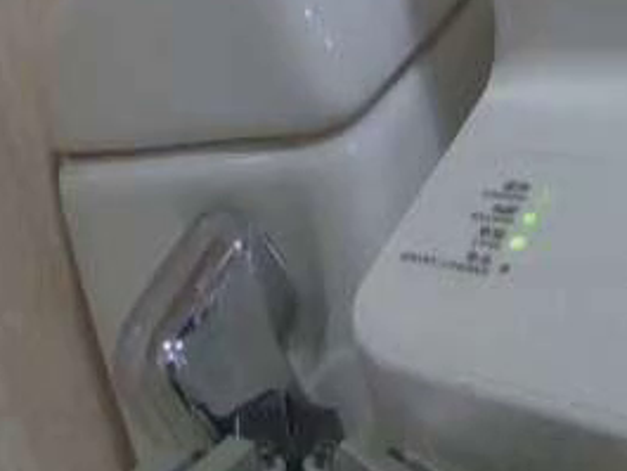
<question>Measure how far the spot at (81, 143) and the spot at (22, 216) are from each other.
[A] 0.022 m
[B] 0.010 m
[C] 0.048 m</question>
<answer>C</answer>
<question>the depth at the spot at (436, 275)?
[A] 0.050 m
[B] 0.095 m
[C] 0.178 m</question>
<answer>C</answer>
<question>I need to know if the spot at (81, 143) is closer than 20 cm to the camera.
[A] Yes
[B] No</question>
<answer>B</answer>
